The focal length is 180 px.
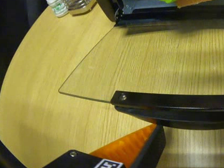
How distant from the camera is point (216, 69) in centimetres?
17.8

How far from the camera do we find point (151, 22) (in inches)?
9.10

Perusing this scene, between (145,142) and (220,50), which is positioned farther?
(220,50)

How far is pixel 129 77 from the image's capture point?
0.755 feet

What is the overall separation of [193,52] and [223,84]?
0.213 ft

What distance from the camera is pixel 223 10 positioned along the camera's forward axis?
17.3 centimetres

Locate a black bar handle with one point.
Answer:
(201, 103)

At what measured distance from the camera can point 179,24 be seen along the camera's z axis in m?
0.24

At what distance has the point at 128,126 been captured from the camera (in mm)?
200

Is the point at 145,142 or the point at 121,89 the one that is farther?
the point at 121,89

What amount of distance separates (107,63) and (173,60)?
0.10 m

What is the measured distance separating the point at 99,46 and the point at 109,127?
14.6 centimetres

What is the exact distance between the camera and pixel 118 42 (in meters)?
0.27

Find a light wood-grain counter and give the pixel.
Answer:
(38,90)

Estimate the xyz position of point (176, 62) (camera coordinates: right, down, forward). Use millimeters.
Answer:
(81, -31, 208)

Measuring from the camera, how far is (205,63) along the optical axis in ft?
0.62

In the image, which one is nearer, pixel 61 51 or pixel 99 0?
pixel 99 0

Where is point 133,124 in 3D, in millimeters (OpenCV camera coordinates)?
(21, 53, 198)

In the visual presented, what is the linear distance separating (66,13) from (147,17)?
0.874 ft
